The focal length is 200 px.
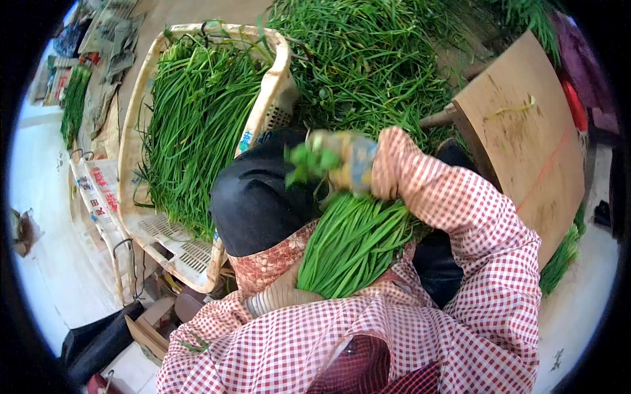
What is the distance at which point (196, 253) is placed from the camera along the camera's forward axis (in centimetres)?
57.8

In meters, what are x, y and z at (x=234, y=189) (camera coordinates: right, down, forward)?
(-0.113, -0.004, 0.259)

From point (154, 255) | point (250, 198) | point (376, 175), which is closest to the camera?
point (376, 175)

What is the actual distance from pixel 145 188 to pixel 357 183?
760mm

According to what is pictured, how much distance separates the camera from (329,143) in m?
0.242

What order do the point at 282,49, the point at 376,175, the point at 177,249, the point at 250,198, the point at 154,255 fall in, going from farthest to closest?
the point at 177,249, the point at 154,255, the point at 282,49, the point at 250,198, the point at 376,175

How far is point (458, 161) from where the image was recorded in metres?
0.599

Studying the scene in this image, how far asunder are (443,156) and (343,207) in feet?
1.874

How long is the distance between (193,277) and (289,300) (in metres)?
0.412

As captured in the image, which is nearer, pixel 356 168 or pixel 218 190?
pixel 356 168

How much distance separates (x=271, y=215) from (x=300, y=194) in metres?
0.066

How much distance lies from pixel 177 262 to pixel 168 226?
20.5 cm

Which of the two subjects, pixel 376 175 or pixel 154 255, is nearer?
pixel 376 175

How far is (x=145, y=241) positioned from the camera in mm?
471

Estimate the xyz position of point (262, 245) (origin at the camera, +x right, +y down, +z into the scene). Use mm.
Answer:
(-81, 78, 282)

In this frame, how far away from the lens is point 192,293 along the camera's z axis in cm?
57.5

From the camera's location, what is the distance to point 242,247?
27.5 cm

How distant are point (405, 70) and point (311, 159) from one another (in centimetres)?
53.7

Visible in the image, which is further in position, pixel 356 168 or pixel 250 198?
pixel 250 198

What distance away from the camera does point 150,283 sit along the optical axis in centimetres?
86.5

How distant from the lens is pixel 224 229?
0.882 ft

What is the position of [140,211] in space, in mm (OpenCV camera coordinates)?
(-721, 76, 584)

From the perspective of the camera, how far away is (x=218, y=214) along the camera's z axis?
264 mm
